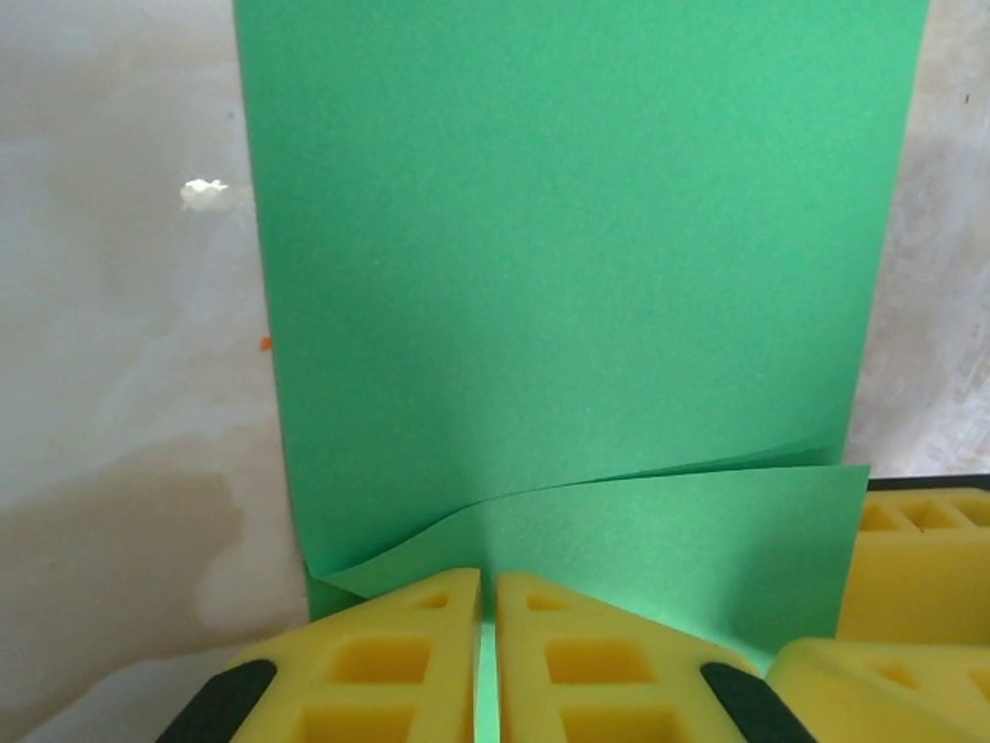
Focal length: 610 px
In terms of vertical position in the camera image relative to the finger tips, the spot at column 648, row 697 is further down.
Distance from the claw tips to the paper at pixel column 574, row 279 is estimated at 50 mm.
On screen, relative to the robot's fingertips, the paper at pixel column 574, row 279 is higher.
